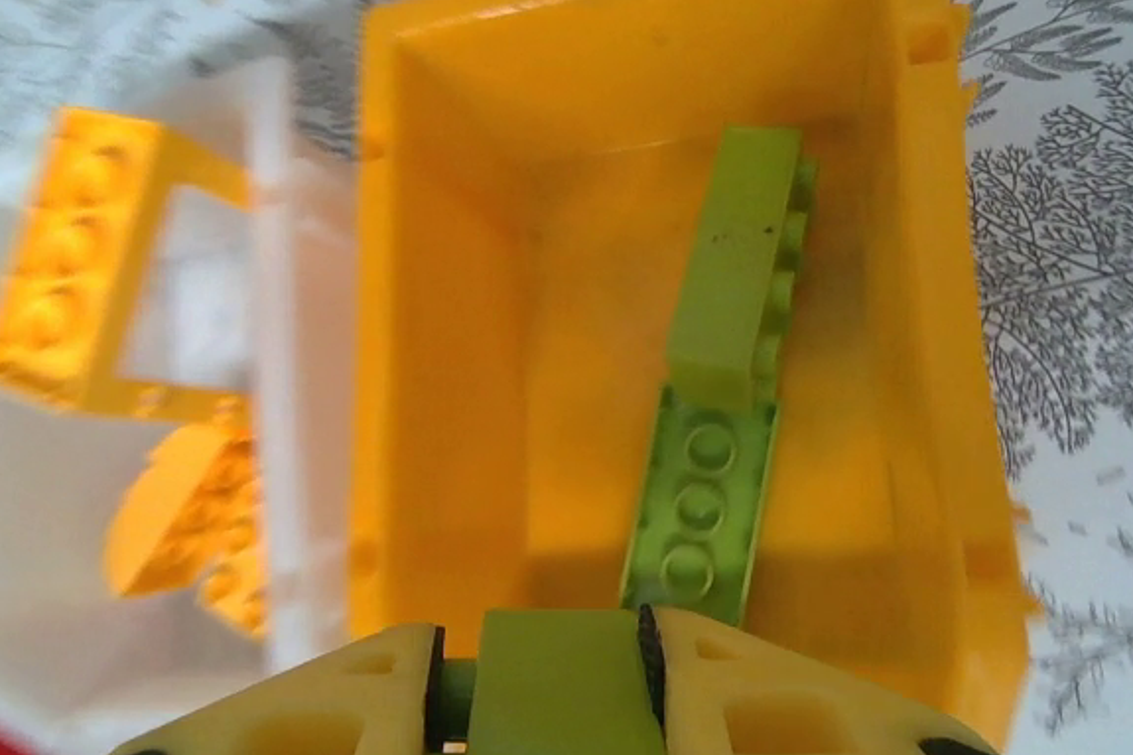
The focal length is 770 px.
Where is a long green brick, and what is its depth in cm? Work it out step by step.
Location: (692, 543)
Endpoints: (640, 495), (759, 516)
Size in the image = √((759 - 640)² + (516 - 495)²) = 121 px
Physical size ≈ 3.0 cm
Distance = focal length · physical size / size in the image = 770 · 3.0 / 121 = 19.1 cm
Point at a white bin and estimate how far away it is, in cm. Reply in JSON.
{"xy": [22, 641], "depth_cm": 21.3}
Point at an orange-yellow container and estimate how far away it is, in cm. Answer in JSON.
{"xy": [548, 109], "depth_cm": 19.8}
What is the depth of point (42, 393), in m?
0.163
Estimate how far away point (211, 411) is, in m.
0.194
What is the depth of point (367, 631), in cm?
15.5
